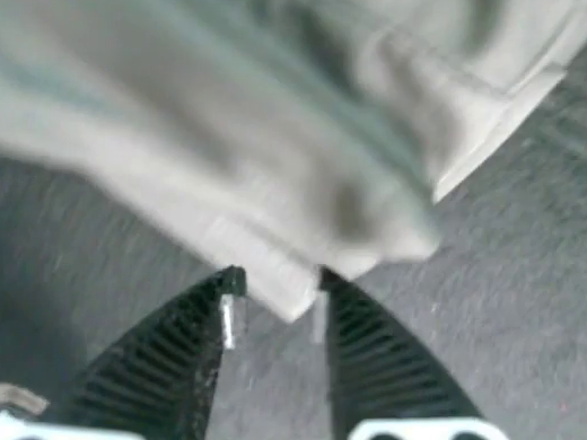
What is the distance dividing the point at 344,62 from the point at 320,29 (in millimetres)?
11

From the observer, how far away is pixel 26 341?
0.189 meters

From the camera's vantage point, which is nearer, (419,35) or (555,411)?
(419,35)

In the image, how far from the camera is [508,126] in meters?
0.143

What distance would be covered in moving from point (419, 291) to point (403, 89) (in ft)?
0.231

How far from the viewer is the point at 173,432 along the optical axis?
0.084 metres

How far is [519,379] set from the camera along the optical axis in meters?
0.192

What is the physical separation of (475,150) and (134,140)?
97 millimetres

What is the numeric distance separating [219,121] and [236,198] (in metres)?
0.024

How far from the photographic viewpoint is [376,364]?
9.7 centimetres

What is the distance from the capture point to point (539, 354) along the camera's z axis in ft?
0.609

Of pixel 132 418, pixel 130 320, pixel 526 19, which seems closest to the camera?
pixel 132 418

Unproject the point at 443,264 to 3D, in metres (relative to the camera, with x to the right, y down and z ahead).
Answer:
(0.049, 0.014, 0.167)

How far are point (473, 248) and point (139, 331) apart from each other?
0.353 feet

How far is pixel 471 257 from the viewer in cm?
16.6

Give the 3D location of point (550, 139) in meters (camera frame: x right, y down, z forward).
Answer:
(0.072, -0.023, 0.145)

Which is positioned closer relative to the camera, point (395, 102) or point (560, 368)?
point (395, 102)

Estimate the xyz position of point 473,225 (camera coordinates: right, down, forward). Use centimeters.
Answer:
(5.6, 0.2, 16.0)

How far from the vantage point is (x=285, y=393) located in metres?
0.198

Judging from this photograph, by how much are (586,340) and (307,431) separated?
0.109 meters

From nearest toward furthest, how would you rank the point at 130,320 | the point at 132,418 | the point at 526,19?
1. the point at 132,418
2. the point at 526,19
3. the point at 130,320

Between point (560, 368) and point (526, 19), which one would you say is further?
point (560, 368)

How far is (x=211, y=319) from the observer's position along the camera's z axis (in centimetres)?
11.5
